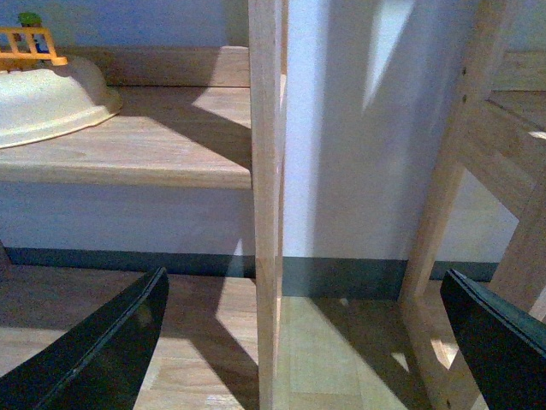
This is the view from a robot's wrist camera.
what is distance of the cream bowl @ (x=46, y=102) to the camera 30.7 cm
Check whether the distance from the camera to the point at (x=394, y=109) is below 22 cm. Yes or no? no
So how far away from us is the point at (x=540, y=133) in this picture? 35.3 cm
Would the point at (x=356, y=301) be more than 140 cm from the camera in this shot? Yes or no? no
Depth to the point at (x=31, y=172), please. 27.2 cm
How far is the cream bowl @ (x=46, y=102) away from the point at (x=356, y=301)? 66.7 cm
